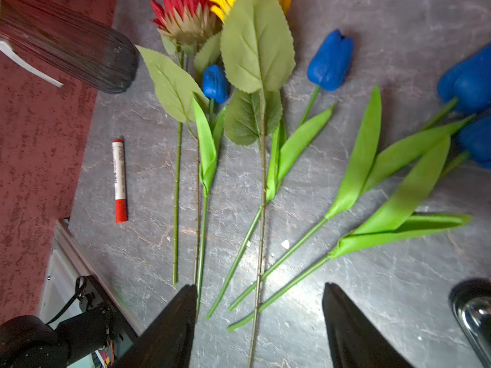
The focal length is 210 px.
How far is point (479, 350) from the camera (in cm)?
14.3
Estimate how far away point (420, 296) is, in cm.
16.6
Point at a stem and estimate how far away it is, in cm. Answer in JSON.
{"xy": [325, 258], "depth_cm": 19.5}
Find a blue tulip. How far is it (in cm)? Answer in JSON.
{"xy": [480, 79], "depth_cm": 13.2}
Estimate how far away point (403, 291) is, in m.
0.172
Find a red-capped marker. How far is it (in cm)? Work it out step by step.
Position in the image: (118, 144)
Edge pixels: (117, 138), (121, 222)
Span in pixels = √((121 − 117)² + (222 − 138)²) = 84 px
Real span ≈ 14.2 cm
Distance = focal length × real span ÷ span in pixels = 210 × 14.2 ÷ 84 = 35.5 cm
